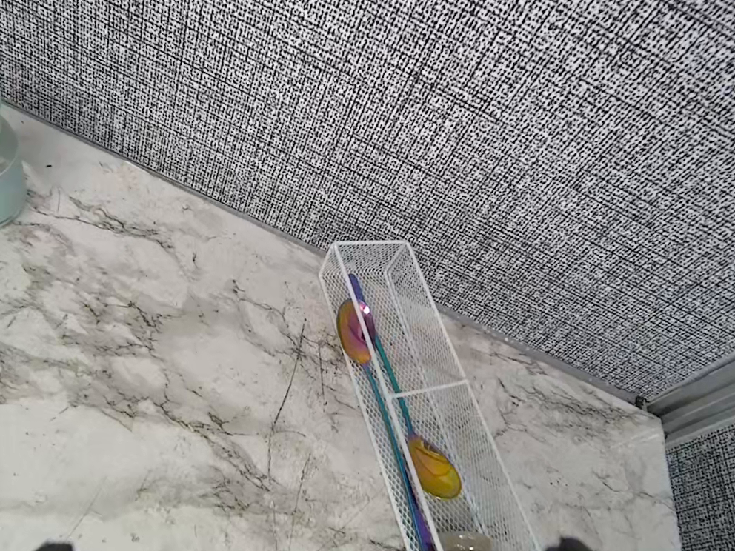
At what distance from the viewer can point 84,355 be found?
0.36 meters

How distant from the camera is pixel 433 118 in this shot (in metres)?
0.44

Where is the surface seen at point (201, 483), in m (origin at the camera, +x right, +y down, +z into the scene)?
(-0.122, 0.141, 0.344)

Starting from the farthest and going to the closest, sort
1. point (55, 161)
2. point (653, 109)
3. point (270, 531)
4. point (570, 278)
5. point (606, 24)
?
point (570, 278), point (55, 161), point (653, 109), point (606, 24), point (270, 531)

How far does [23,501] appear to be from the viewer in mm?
292

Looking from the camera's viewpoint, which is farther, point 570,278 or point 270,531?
point 570,278

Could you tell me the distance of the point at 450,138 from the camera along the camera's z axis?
1.467 feet

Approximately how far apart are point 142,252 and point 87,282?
2.16 inches

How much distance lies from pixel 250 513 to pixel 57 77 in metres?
0.42

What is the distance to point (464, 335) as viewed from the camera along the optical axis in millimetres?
531

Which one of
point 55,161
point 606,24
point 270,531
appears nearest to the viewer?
point 270,531

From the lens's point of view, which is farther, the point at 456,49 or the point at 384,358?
the point at 384,358

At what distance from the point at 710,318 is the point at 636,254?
108mm

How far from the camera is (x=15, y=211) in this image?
1.257 feet

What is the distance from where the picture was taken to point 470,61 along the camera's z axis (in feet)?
1.32

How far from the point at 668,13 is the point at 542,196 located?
0.493 ft

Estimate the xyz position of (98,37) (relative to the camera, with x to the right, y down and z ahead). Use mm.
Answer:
(-247, -202, 434)

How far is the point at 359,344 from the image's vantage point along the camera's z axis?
44.3cm

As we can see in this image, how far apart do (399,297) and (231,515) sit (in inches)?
9.51

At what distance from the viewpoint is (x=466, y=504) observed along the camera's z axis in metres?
0.42

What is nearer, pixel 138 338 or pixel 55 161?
pixel 138 338

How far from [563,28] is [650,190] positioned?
15.5 cm

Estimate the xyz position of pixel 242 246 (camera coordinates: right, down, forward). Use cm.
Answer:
(-12.5, -2.6, 47.9)
